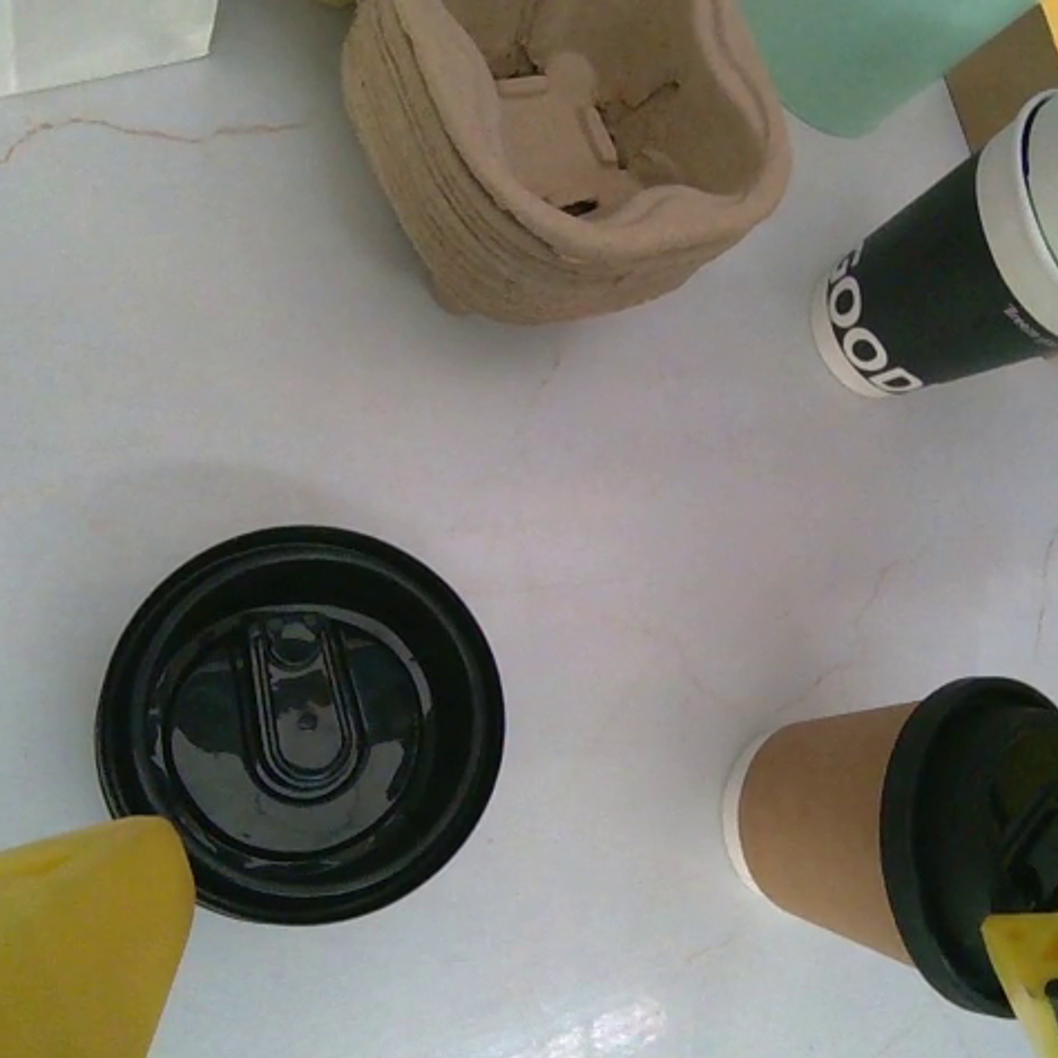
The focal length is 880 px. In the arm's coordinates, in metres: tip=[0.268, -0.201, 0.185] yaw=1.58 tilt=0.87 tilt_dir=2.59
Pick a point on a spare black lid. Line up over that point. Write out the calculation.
Spare black lid: at (300, 719)
Spot straight below the gripper: (314, 807)
Offset right in the image ≈ -0.005 m
Offset up in the image ≈ 0.021 m
Image right, in the arm's axes = (cos(yaw), sin(yaw)) = (cos(1.58), sin(1.58)) = (-0.009, 1.000)
Image up, in the arm's axes = (-sin(yaw), cos(yaw)) = (-1.000, -0.009)
Move = offset right × image right + offset up × image up = -0.005 × (-0.009, 1.000) + 0.021 × (-1.000, -0.009) = (-0.021, -0.005) m
New position = tip + move = (0.268, -0.201) + (-0.021, -0.005) = (0.247, -0.206) m
Distance to move = √((-0.021)² + (-0.005)²) = 0.022 m
Lined up already (within 0.02 m)? 0.022 ≥ 0.02, so no
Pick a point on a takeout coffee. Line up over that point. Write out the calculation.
Takeout coffee: at (1034, 235)
Spot straight below the gripper: (314, 807)
Offset right in the image ≈ 0.186 m
Offset up in the image ≈ 0.167 m
Image right, in the arm's axes = (cos(yaw), sin(yaw)) = (cos(1.58), sin(1.58)) = (-0.009, 1.000)
Image up, in the arm's axes = (-sin(yaw), cos(yaw)) = (-1.000, -0.009)
Move = offset right × image right + offset up × image up = 0.186 × (-0.009, 1.000) + 0.167 × (-1.000, -0.009) = (-0.169, 0.184) m
New position = tip + move = (0.268, -0.201) + (-0.169, 0.184) = (0.099, -0.017) m
Distance to move = √((-0.169)² + 0.184²) = 0.250 m
Lined up already (within 0.02 m)? 0.250 ≥ 0.02, so no
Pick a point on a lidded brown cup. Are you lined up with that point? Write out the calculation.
Lidded brown cup: at (855, 833)
Spot straight below the gripper: (314, 807)
Offset right in the image ≈ 0.134 m
Offset up in the image ≈ -0.009 m
Image right, in the arm's axes = (cos(yaw), sin(yaw)) = (cos(1.58), sin(1.58)) = (-0.009, 1.000)
Image up, in the arm's axes = (-sin(yaw), cos(yaw)) = (-1.000, -0.009)
Move = offset right × image right + offset up × image up = 0.134 × (-0.009, 1.000) + (-0.009) × (-1.000, -0.009) = (0.008, 0.134) m
New position = tip + move = (0.268, -0.201) + (0.008, 0.134) = (0.276, -0.067) m
Distance to move = √(0.008² + 0.134²) = 0.134 m
Lined up (within 0.02 m)? 0.134 ≥ 0.02, so no
